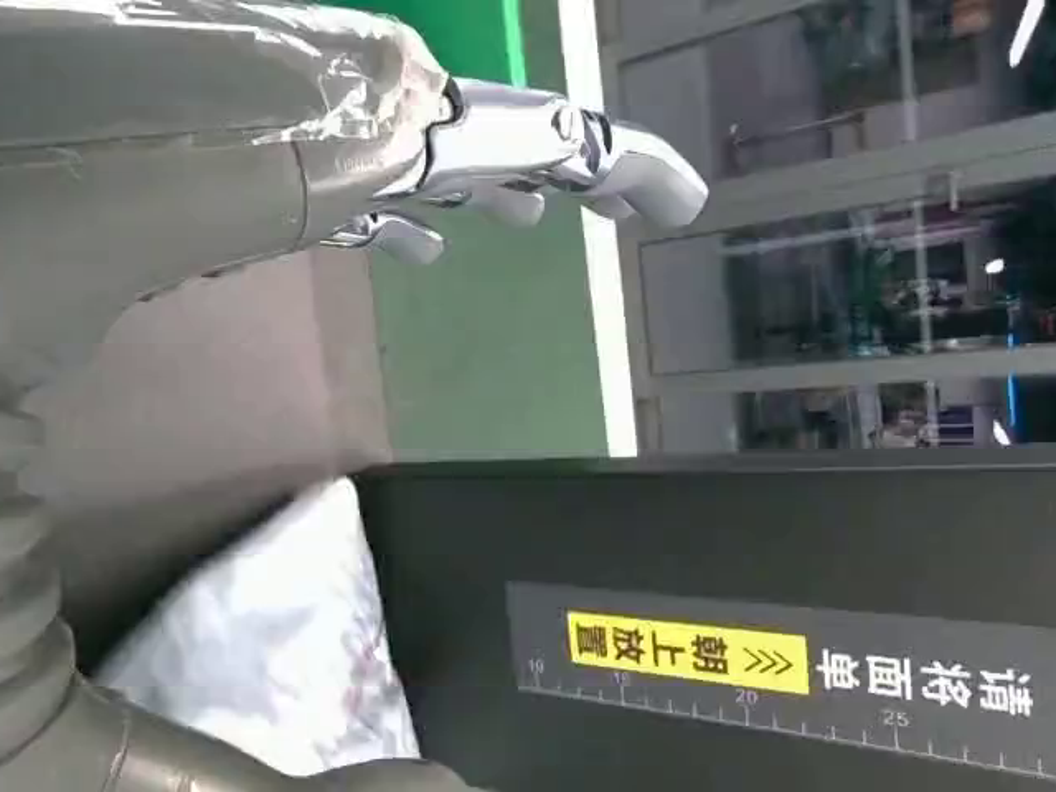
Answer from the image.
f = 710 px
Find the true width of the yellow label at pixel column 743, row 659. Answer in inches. 0.8 inches
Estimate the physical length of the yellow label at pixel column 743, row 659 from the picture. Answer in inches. 3.6 inches
